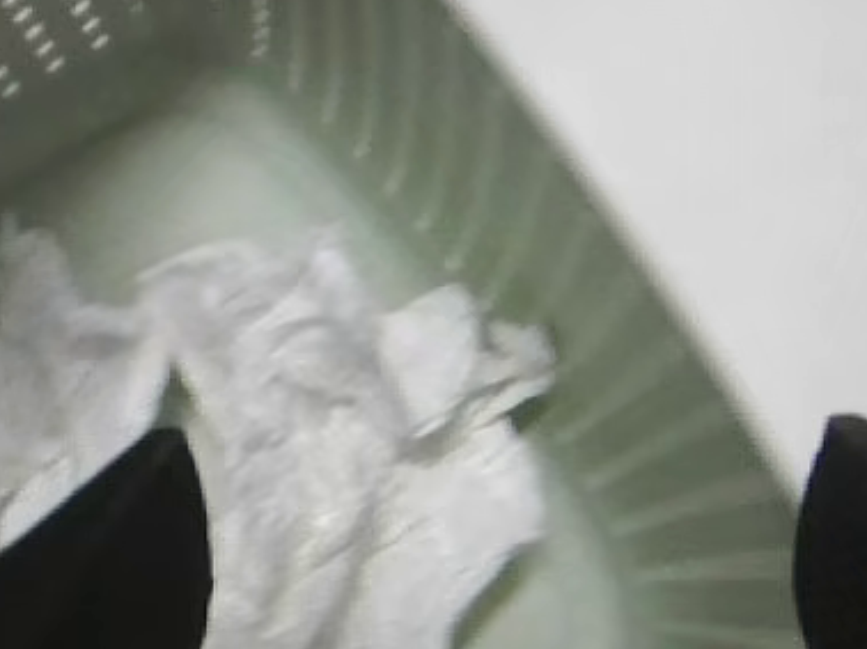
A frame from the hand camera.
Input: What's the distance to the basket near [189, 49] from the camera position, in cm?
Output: 34.0 cm.
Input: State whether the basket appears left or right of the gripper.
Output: Left.
